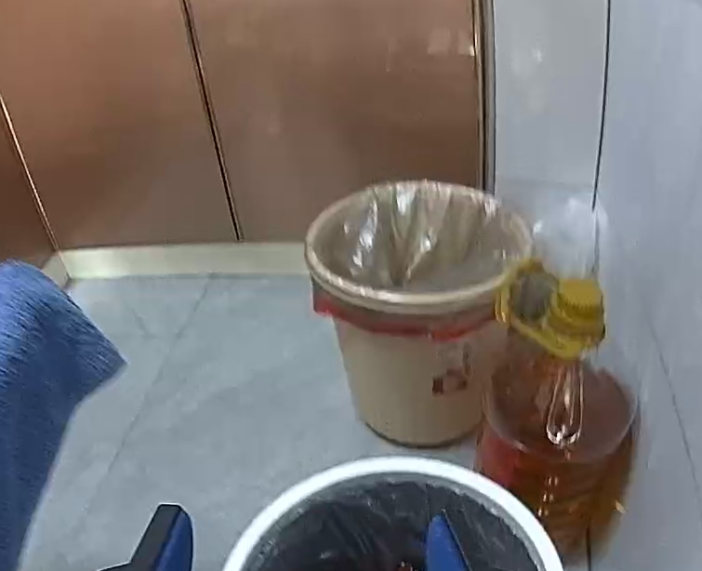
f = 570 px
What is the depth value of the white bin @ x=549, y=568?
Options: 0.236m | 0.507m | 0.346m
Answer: 0.346m
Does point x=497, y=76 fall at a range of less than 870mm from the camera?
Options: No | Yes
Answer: Yes
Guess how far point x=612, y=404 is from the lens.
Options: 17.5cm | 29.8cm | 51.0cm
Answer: 51.0cm
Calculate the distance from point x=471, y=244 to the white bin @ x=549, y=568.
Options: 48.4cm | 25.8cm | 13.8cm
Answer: 48.4cm
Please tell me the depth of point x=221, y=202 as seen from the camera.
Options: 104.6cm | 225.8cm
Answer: 104.6cm
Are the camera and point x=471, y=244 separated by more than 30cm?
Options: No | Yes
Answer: Yes
